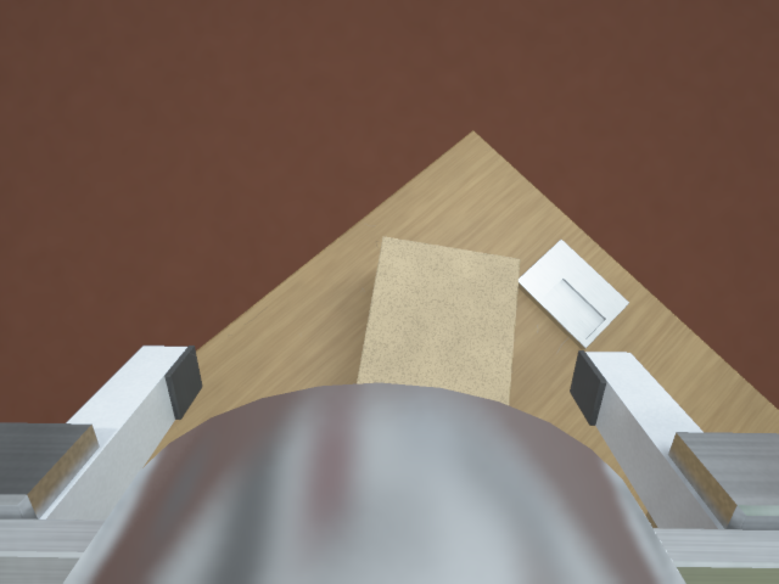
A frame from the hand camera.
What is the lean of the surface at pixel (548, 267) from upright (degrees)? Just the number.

90

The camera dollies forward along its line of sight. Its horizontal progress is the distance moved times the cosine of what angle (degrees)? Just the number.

73

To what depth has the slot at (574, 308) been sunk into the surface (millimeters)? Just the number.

4

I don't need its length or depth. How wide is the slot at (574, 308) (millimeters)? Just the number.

28

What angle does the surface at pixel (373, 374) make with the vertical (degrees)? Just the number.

90

